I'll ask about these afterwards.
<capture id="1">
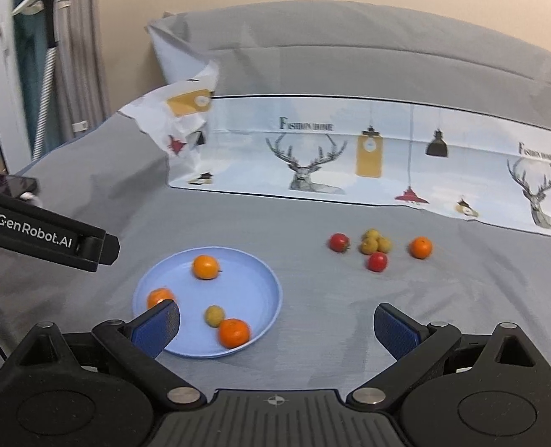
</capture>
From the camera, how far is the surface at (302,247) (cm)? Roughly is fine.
about 51cm
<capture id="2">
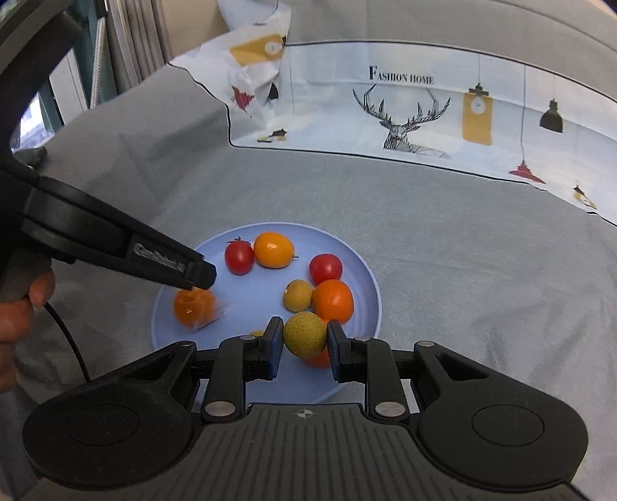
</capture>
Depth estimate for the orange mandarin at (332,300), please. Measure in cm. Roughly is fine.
about 22cm
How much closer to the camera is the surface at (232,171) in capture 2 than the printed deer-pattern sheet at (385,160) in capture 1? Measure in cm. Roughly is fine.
26cm
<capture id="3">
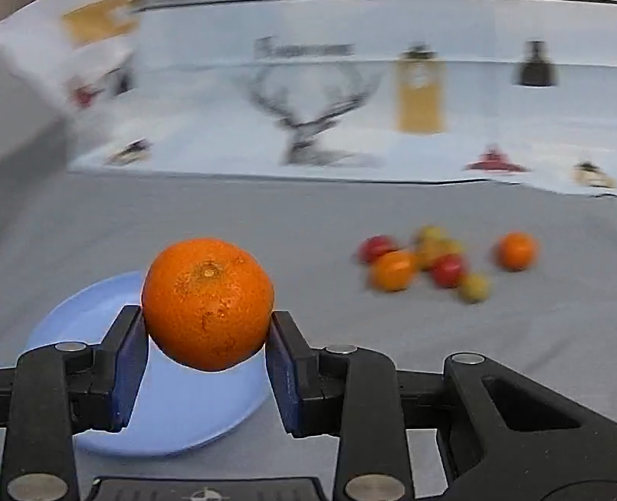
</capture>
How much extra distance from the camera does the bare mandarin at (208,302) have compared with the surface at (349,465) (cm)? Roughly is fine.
about 6cm
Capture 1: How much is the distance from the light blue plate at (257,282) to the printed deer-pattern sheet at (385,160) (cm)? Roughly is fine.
about 44cm
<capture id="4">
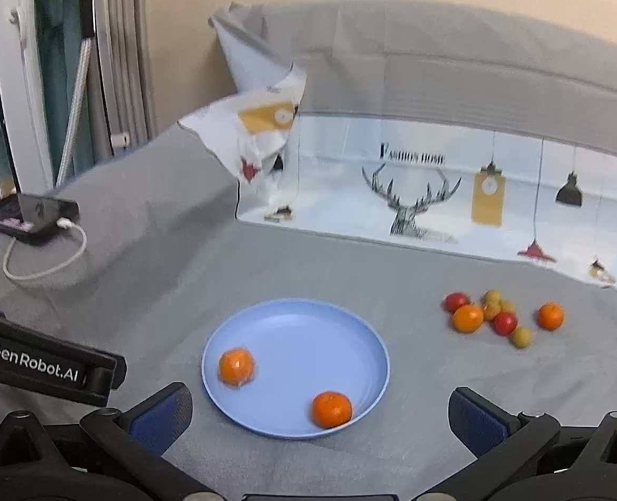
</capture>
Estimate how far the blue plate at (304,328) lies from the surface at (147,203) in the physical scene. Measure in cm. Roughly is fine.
about 25cm
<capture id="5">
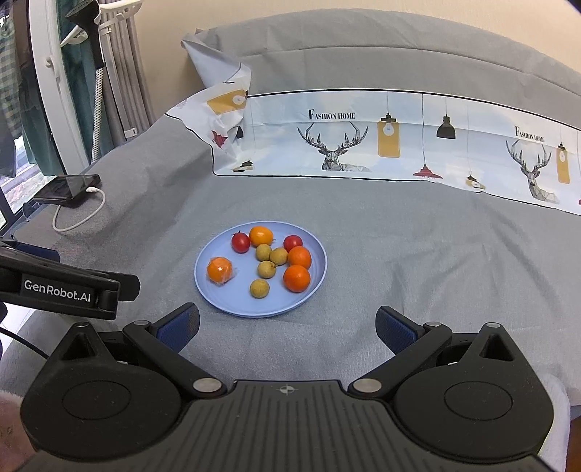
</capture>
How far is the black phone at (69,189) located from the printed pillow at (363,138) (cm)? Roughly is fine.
about 67cm
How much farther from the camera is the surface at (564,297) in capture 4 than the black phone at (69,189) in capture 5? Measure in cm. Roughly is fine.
18cm
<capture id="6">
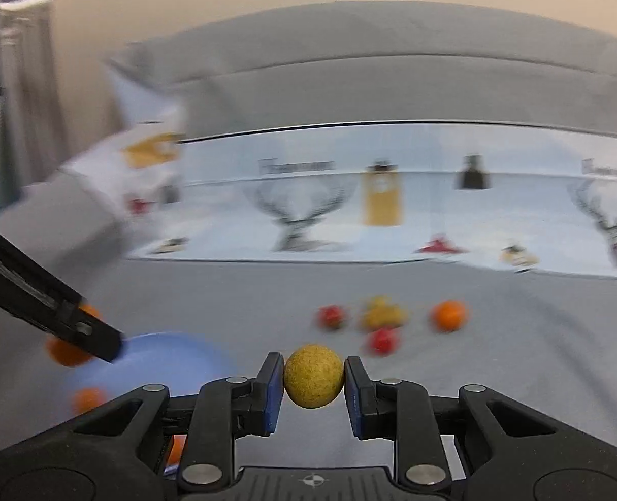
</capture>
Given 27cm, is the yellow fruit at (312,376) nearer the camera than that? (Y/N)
Y
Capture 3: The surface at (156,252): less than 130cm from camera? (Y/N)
Y
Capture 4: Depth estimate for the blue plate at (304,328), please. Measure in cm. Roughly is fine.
about 45cm
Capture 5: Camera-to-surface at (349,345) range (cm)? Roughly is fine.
about 29cm
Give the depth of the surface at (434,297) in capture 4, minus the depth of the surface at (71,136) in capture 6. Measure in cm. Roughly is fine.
-45cm
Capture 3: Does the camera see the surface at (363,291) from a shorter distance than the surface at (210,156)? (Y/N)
Y
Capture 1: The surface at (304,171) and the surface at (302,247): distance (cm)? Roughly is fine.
about 26cm
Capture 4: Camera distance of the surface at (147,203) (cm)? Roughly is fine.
about 48cm
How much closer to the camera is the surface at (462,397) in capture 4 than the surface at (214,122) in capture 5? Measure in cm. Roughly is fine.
52cm
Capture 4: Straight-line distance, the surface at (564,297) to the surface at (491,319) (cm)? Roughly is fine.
about 15cm
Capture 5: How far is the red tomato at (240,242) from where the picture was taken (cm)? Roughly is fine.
about 43cm
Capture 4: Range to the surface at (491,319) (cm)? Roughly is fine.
about 47cm
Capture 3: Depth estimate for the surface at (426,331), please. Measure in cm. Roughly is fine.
about 47cm
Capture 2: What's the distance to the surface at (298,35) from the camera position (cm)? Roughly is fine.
about 45cm
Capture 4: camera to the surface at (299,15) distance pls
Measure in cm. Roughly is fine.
about 70cm
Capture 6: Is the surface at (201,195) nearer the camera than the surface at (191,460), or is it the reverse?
the surface at (191,460)
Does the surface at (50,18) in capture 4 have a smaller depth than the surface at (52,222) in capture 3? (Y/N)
N
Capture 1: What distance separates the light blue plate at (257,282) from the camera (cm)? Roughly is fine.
about 43cm
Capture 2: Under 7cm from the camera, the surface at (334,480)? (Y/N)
Y
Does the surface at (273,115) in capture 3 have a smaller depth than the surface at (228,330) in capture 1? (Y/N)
N
